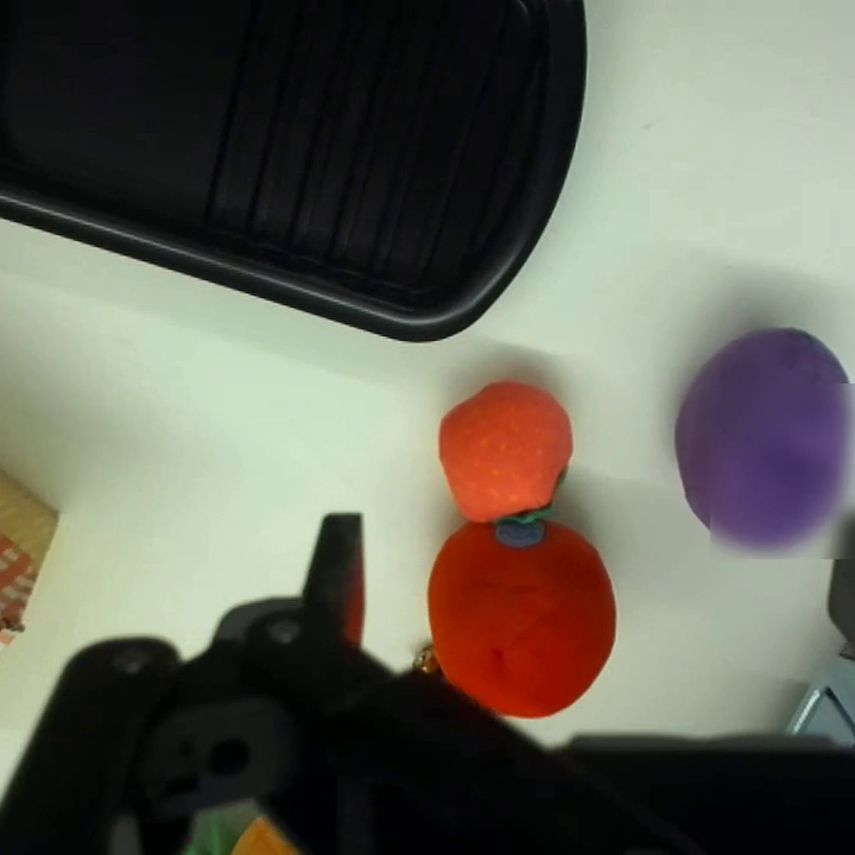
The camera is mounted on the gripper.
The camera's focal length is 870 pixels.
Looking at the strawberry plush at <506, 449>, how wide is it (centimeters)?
My estimate is 5.5 centimetres.
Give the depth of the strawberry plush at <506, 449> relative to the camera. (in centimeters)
About 34.1 centimetres.
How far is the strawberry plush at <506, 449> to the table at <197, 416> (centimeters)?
They're about 14.4 centimetres apart.
